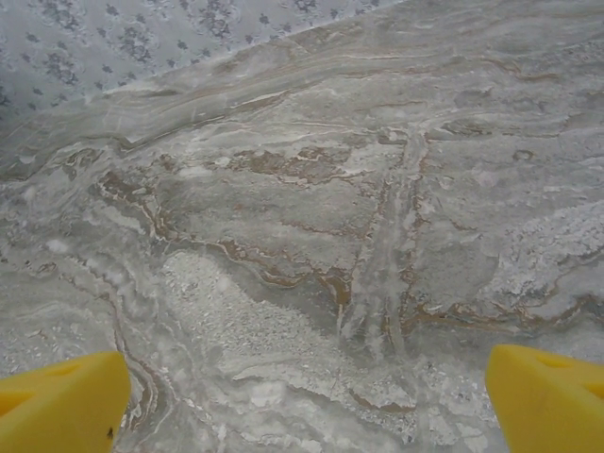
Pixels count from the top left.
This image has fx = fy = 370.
Tell me how far into the scene the spot at pixel x=333, y=67 sits, measured from the camera.
[A] 215 mm [B] 1428 mm [C] 760 mm [D] 405 mm
[D] 405 mm
Under 600 mm from the camera, the spot at pixel x=141, y=184?
[A] No [B] Yes
[B] Yes
Do you think the spot at pixel x=246, y=103 or the spot at pixel x=543, y=362 is closer to the camera?
[A] the spot at pixel x=246, y=103 [B] the spot at pixel x=543, y=362
[B] the spot at pixel x=543, y=362
Am I right that the spot at pixel x=203, y=276 is closer to the camera than the spot at pixel x=352, y=327, or not?
[A] Yes [B] No
[B] No
